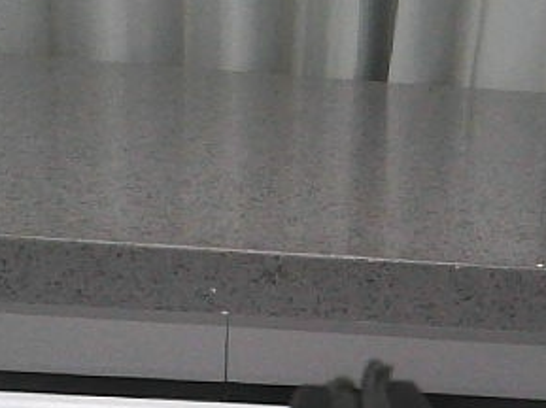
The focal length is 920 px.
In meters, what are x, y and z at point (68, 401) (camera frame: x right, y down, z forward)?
(-0.117, 0.114, 0.544)

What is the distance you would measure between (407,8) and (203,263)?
66.3 cm

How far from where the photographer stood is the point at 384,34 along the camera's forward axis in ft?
3.704

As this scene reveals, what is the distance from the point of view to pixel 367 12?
3.639 feet

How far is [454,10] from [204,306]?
0.696 m

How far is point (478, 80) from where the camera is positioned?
1.122 meters

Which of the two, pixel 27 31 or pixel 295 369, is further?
pixel 27 31

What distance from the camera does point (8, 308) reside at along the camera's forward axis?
541 millimetres

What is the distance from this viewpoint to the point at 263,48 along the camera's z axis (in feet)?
3.754

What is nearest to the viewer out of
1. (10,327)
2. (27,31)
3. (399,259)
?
(399,259)

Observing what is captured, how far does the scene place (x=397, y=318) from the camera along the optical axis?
520 mm

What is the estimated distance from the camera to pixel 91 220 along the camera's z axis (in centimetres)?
55.7

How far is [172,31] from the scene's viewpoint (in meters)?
1.166

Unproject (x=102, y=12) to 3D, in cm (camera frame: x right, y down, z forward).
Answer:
(-20.0, -22.8, 113.5)

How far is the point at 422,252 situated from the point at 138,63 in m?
0.703

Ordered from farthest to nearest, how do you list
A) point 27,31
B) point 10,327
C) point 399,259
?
1. point 27,31
2. point 10,327
3. point 399,259

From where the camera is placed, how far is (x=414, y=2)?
3.578 ft

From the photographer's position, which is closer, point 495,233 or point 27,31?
point 495,233

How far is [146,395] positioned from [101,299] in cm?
6.8

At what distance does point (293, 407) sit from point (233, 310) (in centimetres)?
41.5

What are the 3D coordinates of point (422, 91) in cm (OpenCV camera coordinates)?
(17.3, -13.1, 106.8)
